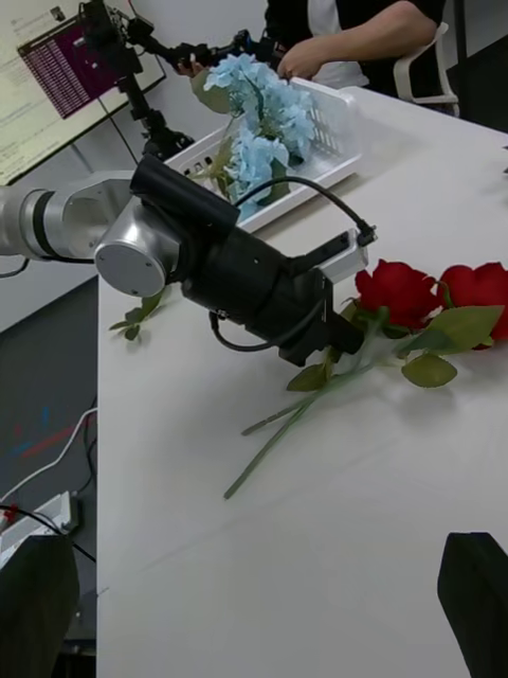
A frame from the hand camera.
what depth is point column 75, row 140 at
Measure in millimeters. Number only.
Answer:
1895
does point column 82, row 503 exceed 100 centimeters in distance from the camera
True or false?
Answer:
True
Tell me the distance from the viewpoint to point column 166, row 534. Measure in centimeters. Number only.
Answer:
42.4
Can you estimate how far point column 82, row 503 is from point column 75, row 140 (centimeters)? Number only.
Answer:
157.6
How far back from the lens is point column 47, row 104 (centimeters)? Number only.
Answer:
176.4
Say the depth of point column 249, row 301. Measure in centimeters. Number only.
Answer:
39.2
